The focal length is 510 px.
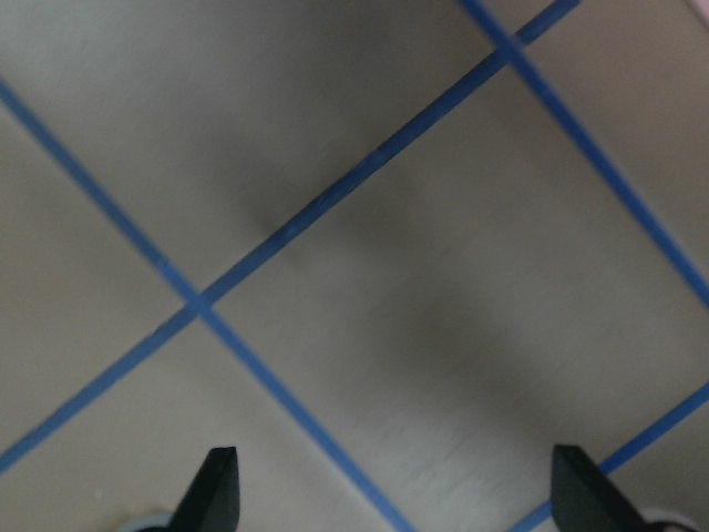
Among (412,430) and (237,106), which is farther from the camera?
(412,430)

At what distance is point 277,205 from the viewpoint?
0.965ft

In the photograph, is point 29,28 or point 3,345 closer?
point 29,28

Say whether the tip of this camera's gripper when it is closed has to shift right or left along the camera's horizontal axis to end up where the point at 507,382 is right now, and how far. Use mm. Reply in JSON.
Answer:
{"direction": "right", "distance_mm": 79}

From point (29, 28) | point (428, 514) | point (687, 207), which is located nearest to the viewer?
point (29, 28)

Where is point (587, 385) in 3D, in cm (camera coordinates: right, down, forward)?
(14.0, 7.3, 31.3)

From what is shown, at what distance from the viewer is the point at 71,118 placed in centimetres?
28.4

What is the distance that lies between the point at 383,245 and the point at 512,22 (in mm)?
143

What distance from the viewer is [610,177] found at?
295 mm

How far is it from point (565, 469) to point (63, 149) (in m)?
0.29

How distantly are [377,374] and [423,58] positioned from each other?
0.18 meters

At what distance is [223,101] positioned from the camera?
0.933 feet

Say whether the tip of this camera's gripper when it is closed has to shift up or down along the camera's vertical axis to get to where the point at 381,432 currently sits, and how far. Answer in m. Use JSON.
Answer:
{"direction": "down", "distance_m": 0.045}

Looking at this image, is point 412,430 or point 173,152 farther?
point 412,430

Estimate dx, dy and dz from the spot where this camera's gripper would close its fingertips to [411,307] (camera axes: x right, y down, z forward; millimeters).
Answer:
(19, -33, 144)

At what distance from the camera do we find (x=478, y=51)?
0.29 meters

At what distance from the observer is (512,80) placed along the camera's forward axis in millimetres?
288

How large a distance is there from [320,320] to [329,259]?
3.7cm

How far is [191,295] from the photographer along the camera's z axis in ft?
0.98

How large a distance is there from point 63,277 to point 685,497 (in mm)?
405

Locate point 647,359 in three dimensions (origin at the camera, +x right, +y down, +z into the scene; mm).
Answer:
(176, 58, 312)

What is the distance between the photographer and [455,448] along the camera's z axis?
31.7cm

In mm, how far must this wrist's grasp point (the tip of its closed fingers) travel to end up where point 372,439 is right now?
162

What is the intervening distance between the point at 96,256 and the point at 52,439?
0.12m

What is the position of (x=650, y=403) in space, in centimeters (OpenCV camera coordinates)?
(18.0, 8.6, 31.5)

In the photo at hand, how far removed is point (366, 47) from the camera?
0.28 meters

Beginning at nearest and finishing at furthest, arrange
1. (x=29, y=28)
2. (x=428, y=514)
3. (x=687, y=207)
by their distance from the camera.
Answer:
(x=29, y=28) → (x=687, y=207) → (x=428, y=514)
